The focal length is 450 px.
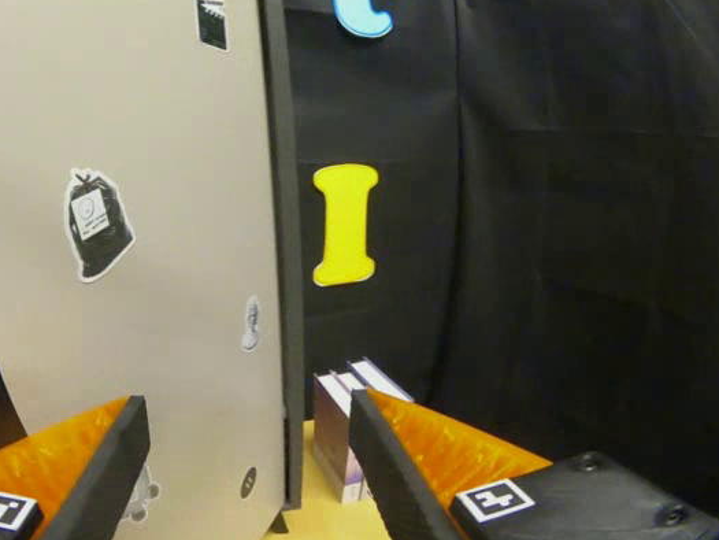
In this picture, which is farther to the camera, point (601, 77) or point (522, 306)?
point (522, 306)

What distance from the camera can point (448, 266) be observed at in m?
1.165

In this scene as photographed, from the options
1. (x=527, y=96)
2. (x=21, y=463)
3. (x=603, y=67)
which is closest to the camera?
(x=21, y=463)

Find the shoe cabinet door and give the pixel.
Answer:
(17, 151)

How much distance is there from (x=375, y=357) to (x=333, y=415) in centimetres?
52.0

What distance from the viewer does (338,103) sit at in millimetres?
891

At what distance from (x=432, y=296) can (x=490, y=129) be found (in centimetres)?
50.0

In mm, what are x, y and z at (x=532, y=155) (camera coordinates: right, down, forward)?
(407, -276, 947)

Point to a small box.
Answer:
(343, 425)

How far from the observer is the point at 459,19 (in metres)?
0.966

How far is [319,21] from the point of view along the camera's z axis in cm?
81.3

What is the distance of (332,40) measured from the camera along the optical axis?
840 mm

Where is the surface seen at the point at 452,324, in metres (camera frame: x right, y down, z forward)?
(0.257, 0.170, 1.201)

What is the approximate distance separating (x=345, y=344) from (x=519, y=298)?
44.2 cm

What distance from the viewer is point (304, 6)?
30.88 inches

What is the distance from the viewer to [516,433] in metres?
1.093

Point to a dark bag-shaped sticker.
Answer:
[96, 225]

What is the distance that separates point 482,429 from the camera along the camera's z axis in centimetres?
119.5

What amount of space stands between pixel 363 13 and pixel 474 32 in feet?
0.998
